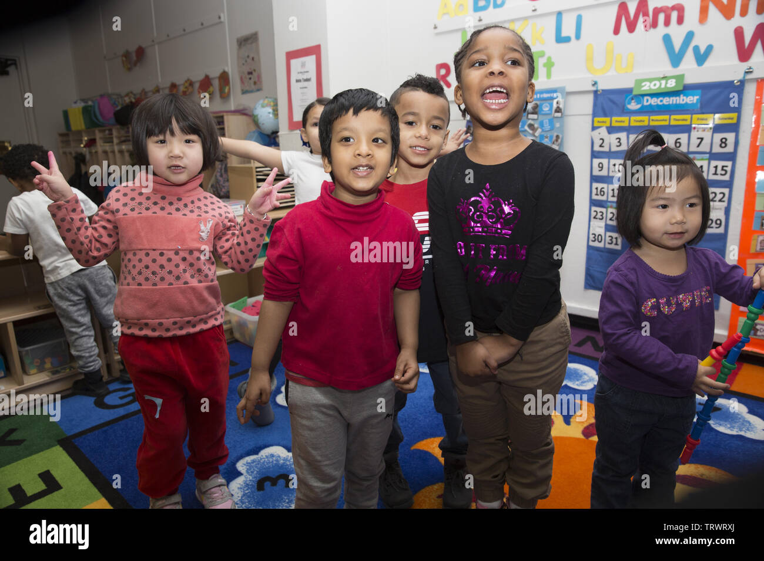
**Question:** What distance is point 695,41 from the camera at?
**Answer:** 231.1 centimeters

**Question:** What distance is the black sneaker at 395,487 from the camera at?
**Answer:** 155.5 centimeters

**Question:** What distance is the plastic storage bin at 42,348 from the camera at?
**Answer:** 229.4 centimeters

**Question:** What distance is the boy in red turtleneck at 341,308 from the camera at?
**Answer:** 115.5 centimeters

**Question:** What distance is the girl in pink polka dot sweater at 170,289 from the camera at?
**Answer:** 136.2 centimeters

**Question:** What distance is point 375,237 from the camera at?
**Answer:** 116.0 centimeters

